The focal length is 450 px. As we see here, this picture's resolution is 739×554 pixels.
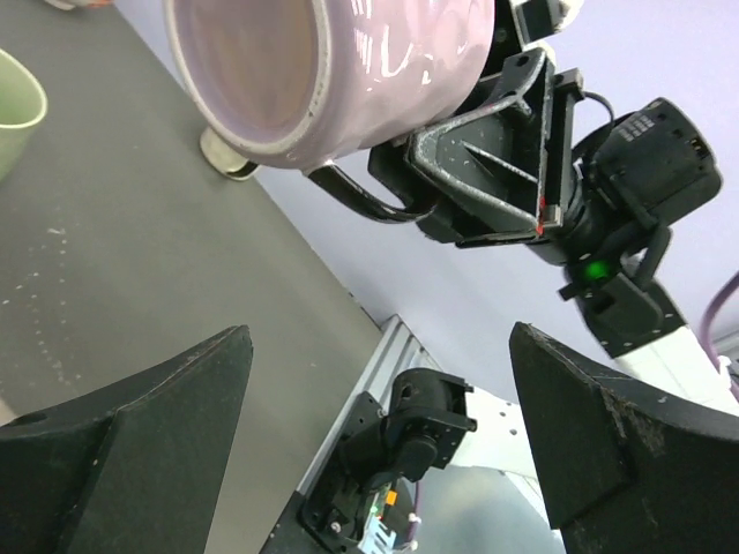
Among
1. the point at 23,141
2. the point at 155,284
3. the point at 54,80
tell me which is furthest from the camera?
the point at 54,80

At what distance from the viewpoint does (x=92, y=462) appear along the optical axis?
0.229 ft

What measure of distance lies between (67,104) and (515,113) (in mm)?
472

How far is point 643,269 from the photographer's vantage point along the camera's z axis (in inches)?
11.93

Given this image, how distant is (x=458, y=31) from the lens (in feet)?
0.483

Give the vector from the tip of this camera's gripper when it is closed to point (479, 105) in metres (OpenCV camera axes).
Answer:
(0.053, -0.108, 0.082)

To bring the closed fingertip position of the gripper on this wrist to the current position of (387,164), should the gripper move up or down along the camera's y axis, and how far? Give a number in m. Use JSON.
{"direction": "up", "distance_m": 0.066}

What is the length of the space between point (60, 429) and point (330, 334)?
21.33 inches

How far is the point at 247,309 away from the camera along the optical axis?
1.662 ft

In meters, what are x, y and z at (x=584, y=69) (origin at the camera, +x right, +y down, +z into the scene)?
(0.265, -0.264, 0.566)

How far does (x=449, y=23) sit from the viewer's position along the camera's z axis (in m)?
0.142

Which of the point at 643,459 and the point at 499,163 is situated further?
the point at 499,163

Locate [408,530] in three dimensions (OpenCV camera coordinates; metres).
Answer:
(0.037, 0.285, 0.505)

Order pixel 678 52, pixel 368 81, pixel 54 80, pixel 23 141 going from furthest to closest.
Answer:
pixel 678 52, pixel 54 80, pixel 23 141, pixel 368 81

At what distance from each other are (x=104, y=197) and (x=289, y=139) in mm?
385

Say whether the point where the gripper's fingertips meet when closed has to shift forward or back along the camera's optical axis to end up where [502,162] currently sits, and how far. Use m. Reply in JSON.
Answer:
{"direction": "forward", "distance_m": 0.061}

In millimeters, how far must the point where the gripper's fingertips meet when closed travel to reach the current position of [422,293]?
606

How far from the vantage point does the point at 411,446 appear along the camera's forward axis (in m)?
0.402

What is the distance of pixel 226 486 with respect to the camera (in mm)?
372

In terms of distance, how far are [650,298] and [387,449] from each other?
265mm

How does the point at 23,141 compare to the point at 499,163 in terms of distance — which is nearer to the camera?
the point at 499,163

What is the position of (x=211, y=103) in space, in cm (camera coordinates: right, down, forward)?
(-5.5, -5.9, 15.2)

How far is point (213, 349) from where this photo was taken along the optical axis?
120 mm

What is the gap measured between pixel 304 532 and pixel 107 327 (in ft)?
0.815

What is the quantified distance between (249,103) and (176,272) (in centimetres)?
35.2

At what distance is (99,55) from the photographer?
0.551 metres

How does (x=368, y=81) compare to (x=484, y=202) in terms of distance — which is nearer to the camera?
(x=368, y=81)
